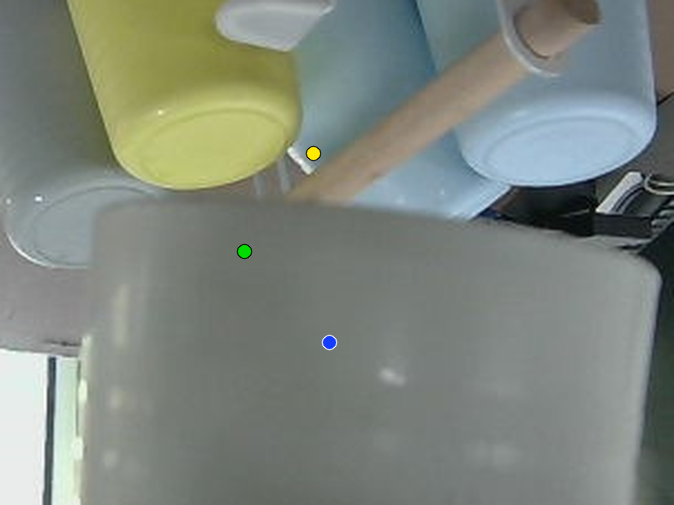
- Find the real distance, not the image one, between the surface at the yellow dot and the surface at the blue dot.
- around 25.1 cm
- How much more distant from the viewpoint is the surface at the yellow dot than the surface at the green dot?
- around 24.4 cm
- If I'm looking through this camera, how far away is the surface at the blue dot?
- around 10.9 cm
